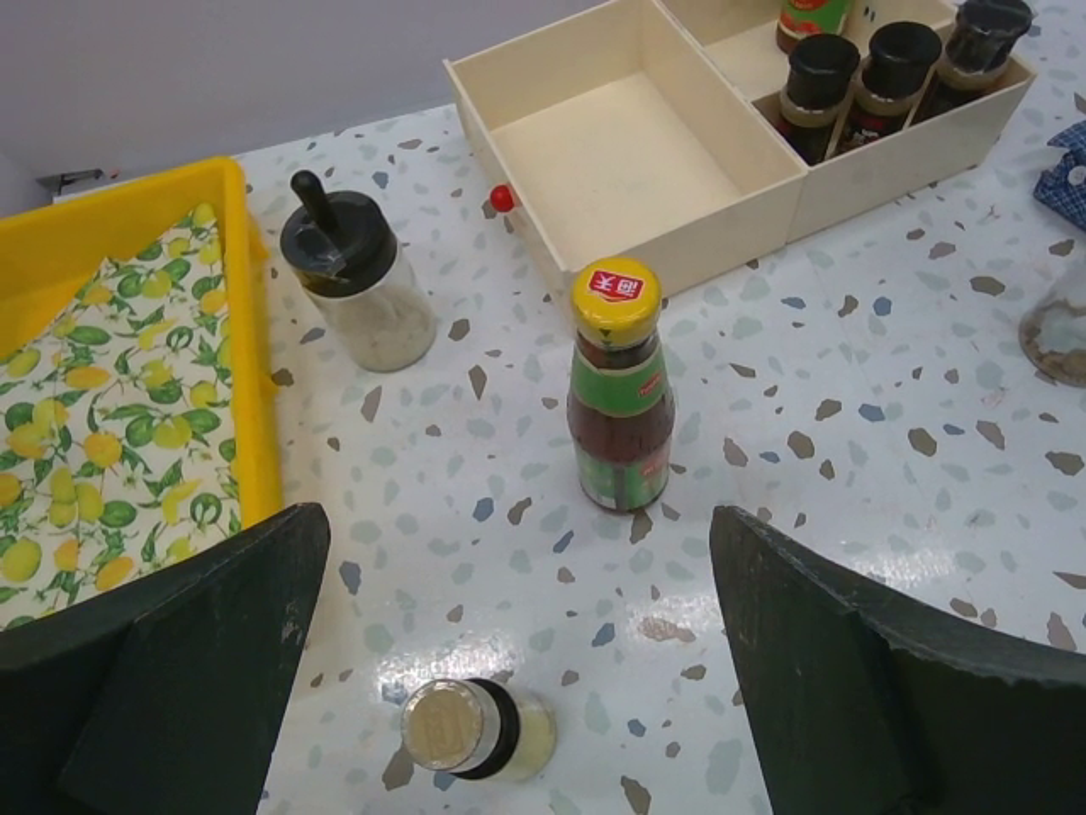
Question: teleop here, will the yellow cap near column 616, row 296 fit between the pads at 5.9cm open? True or false?
Answer: true

